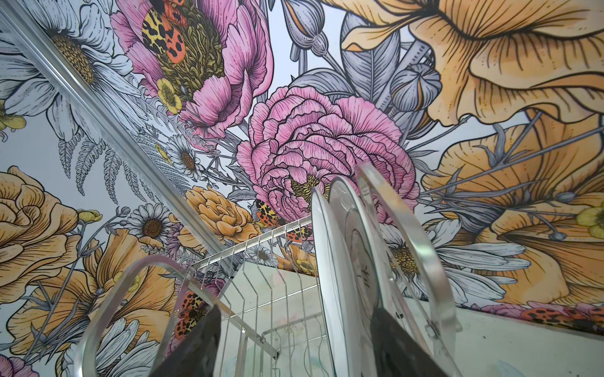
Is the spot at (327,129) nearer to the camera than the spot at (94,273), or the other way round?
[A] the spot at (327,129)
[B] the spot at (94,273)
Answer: A
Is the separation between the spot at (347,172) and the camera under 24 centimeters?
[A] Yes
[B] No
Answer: B
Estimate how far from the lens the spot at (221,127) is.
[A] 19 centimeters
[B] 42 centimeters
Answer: B
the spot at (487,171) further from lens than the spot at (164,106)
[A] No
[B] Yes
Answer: A
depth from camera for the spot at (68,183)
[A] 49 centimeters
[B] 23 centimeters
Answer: A
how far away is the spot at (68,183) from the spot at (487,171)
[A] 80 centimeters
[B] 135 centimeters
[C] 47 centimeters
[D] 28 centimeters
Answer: A
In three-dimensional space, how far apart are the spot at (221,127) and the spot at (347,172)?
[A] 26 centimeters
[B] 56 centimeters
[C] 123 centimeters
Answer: A
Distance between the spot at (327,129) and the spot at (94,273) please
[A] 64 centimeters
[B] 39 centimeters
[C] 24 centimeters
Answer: A
